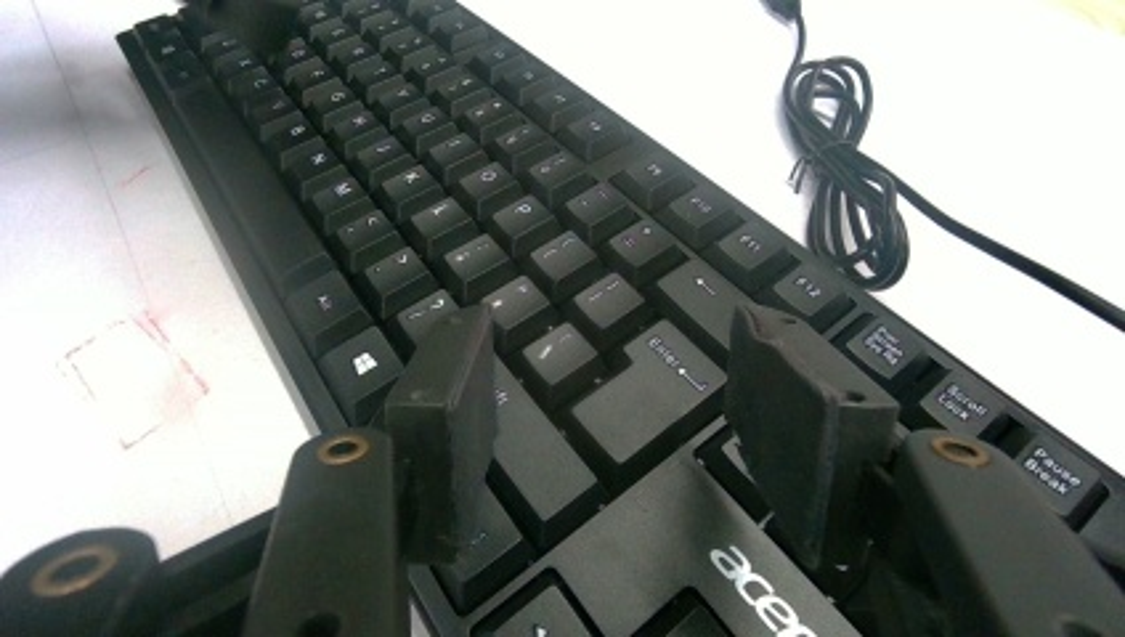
<question>Farther one, the keyboard or the enter key at (646, 410)?</question>
<answer>The keyboard, it's more distant.</answer>
<question>From this photo, how wide is the enter key at (646, 410)?</question>
<answer>roughly 0.8 inches</answer>
<question>Okay, and how long is the enter key at (646, 410)?</question>
<answer>Looks like 1.4 inches.</answer>
